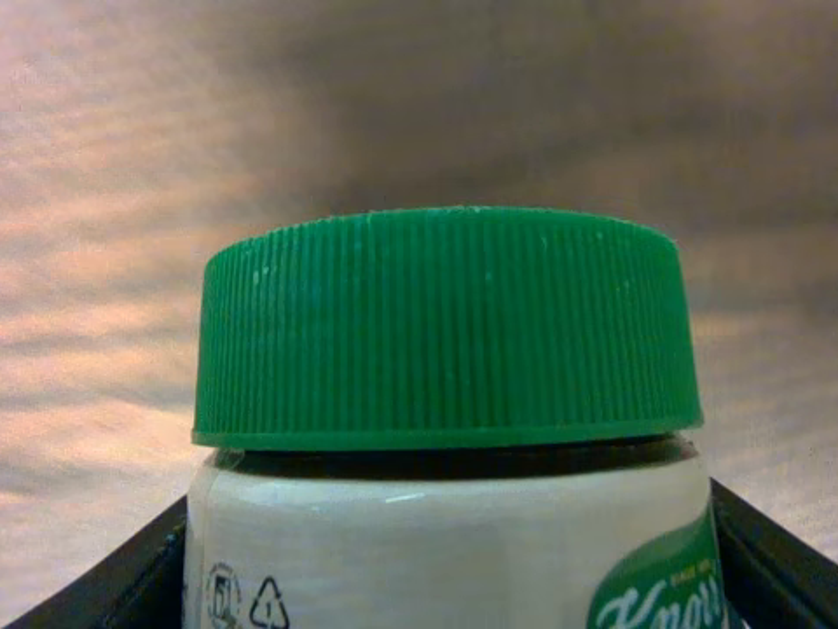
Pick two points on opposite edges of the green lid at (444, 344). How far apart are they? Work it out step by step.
Actual size ≈ 2.5 cm
Opposite edges: (440, 208), (447, 446)
Apparent size = sqrt((447 - 440)^2 + (446 - 208)^2) = 238 px
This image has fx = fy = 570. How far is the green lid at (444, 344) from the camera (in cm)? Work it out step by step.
Distance from the camera = focal length * actual size / apparent size = 570 * 2.5 / 238 = 6.0 cm
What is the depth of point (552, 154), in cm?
14.4
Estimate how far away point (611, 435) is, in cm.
6.1
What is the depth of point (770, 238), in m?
0.14
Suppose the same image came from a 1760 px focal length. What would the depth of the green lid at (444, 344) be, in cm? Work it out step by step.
Distance from the camera = focal length * actual size / apparent size = 1760 * 2.5 / 238 = 18.5 cm
